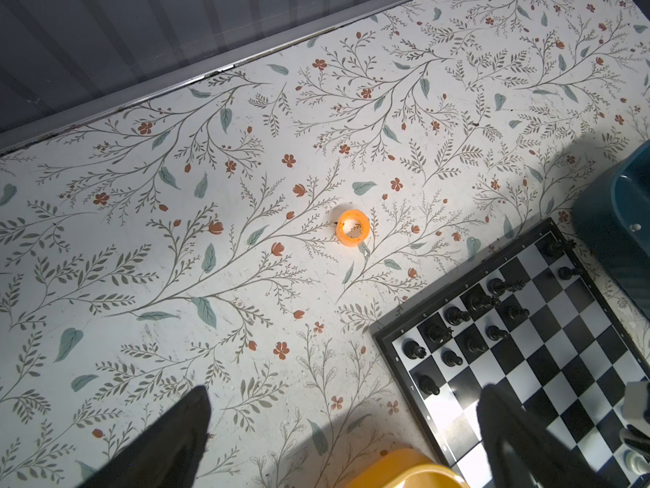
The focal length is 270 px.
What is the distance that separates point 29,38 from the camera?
0.297 metres

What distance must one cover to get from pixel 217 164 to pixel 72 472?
1.026 ft

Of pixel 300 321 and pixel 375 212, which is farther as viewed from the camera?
pixel 375 212

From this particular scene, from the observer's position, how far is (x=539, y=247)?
33.2 centimetres

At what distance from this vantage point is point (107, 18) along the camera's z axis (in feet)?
1.023

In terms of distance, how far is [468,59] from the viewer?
16.13 inches

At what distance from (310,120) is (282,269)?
0.189 meters

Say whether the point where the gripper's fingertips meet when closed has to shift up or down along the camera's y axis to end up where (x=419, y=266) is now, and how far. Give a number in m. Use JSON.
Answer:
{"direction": "up", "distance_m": 0.025}

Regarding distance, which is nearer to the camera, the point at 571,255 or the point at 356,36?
the point at 571,255

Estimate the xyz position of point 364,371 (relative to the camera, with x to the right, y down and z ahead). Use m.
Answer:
(0.045, 0.132, 0.303)

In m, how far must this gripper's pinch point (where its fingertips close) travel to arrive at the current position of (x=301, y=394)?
0.225

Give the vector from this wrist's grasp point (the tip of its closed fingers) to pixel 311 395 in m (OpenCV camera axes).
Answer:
(-0.019, 0.100, 0.200)

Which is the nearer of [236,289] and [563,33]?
[236,289]

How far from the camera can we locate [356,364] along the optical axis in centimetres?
30.4

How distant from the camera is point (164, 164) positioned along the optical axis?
339 millimetres

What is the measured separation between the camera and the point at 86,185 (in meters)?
0.327

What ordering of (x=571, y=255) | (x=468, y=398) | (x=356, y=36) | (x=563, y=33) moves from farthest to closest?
(x=563, y=33), (x=356, y=36), (x=571, y=255), (x=468, y=398)

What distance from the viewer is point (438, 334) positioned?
0.927 feet

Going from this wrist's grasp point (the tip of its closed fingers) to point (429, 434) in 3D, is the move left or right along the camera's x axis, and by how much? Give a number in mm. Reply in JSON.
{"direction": "right", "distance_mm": 104}

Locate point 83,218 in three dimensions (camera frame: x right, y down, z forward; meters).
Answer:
(-0.264, -0.026, 0.319)

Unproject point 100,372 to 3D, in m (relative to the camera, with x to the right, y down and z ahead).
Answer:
(-0.221, 0.119, 0.288)

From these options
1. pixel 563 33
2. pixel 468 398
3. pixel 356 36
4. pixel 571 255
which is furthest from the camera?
pixel 563 33

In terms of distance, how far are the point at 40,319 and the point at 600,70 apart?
0.830 m

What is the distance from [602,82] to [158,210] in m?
0.689

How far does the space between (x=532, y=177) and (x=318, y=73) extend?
334 mm

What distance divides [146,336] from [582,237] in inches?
21.56

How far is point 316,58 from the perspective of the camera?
1.273ft
